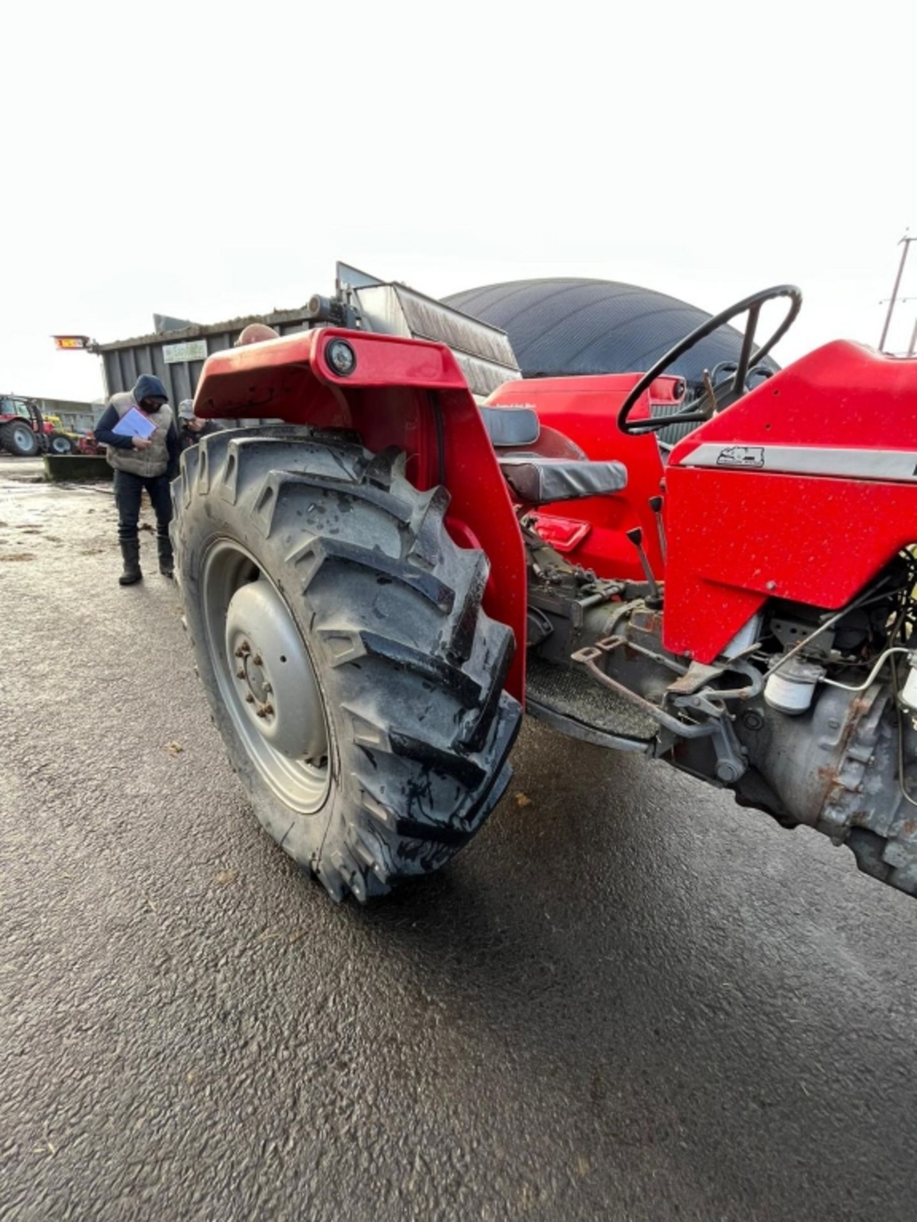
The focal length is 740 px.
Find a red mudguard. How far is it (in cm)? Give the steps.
Pixel: (400, 419)
Endpoints: (268, 342), (525, 562)
Span in the image = sqrt((525 - 268)**2 + (562 - 342)**2) = 338 px
Real span ~ 100.1 cm
Distance = focal length * real span / span in the image = 740 * 100.1 / 338 = 219.2 cm
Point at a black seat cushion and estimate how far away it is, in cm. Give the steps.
Pixel: (560, 478)
Endpoints: (504, 475), (626, 480)
Span in the image = sqrt((626 - 504)**2 + (480 - 475)**2) = 122 px
Real span ~ 42.6 cm
Distance = focal length * real span / span in the image = 740 * 42.6 / 122 = 258.4 cm
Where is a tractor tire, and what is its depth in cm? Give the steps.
Pixel: (344, 653)
Endpoints: (260, 429), (425, 872)
Span in the image = sqrt((425 - 260)**2 + (872 - 429)**2) = 473 px
Real span ~ 123.6 cm
Distance = focal length * real span / span in the image = 740 * 123.6 / 473 = 193.4 cm
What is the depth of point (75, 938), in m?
2.157
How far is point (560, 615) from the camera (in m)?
2.497
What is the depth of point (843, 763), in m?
1.739
